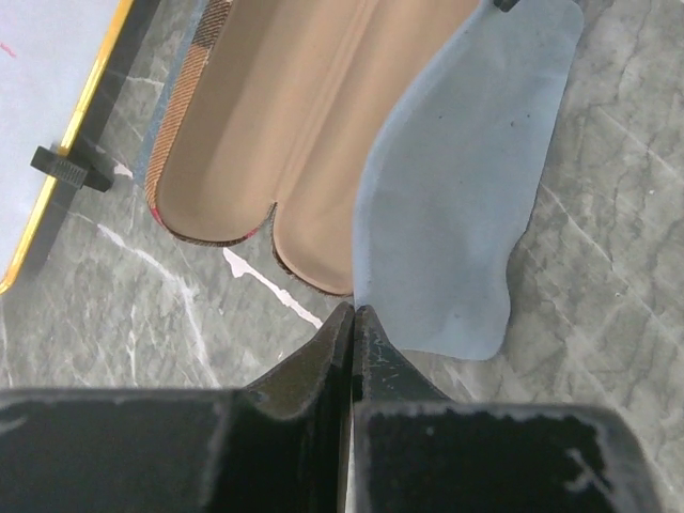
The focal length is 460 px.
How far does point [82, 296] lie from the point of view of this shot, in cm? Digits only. 31.0
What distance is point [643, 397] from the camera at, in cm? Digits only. 14.6
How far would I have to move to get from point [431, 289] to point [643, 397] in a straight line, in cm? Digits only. 8.0
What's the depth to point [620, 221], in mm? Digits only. 155
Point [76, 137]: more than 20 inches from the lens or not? no
